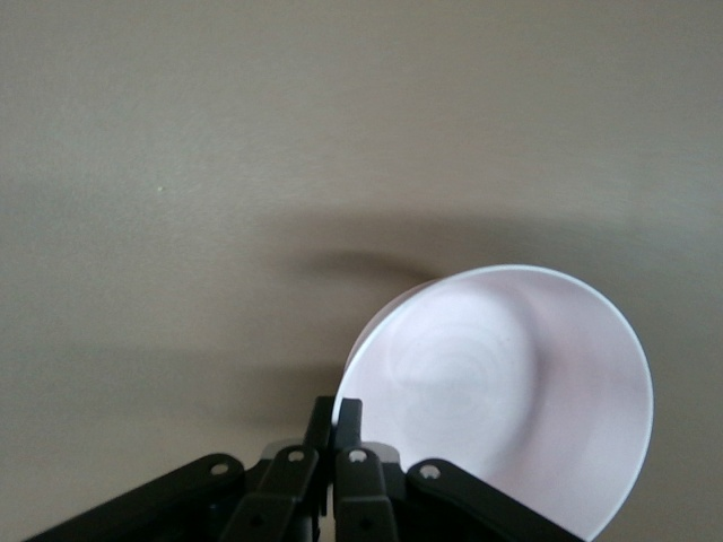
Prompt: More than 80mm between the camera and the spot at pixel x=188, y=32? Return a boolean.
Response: True

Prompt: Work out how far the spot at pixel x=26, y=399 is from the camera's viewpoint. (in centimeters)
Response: 20.7cm.

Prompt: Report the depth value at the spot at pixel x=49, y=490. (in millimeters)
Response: 213mm.

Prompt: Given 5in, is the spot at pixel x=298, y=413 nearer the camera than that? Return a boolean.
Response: False

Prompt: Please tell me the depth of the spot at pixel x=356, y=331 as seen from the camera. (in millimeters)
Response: 212mm.

